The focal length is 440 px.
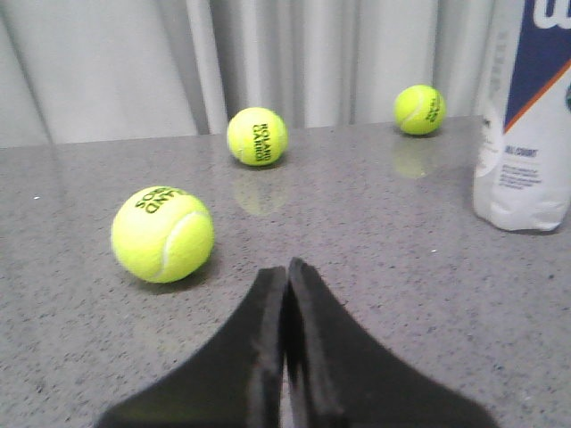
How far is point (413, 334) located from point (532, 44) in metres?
0.21

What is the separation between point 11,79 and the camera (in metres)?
0.55

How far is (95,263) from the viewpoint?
1.102ft

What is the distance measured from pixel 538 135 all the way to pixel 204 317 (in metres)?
0.27

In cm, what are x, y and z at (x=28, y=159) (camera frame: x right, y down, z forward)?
(-32.2, -4.4, 55.0)

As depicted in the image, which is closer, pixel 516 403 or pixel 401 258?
pixel 516 403

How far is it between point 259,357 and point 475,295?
0.837ft

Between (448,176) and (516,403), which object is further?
(448,176)

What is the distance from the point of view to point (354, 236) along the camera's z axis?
360 millimetres

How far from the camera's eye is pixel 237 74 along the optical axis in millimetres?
609

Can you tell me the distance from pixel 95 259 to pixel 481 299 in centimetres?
28.1

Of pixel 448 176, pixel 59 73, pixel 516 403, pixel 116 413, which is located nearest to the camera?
pixel 116 413

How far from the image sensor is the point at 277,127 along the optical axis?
1.579 feet

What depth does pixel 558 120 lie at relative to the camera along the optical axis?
31.1cm

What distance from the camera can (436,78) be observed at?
0.67m

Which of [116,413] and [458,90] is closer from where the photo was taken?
[116,413]

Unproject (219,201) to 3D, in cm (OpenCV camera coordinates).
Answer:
(-6.6, 0.8, 42.7)

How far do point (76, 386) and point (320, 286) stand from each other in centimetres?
19.3

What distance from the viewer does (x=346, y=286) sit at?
0.30m

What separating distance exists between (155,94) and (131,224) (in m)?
0.35

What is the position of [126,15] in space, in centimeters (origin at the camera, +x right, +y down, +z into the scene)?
(-19.6, -21.9, 54.1)

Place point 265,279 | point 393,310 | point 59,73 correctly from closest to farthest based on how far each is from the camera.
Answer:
1. point 265,279
2. point 393,310
3. point 59,73

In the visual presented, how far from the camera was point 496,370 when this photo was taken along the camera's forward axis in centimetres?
23.4
